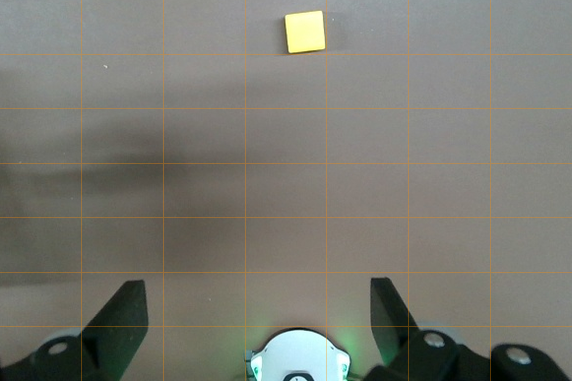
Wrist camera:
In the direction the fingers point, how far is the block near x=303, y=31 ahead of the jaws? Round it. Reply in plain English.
Close to 38 cm.

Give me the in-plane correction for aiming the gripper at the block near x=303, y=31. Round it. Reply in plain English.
4 cm right and 17 cm up.

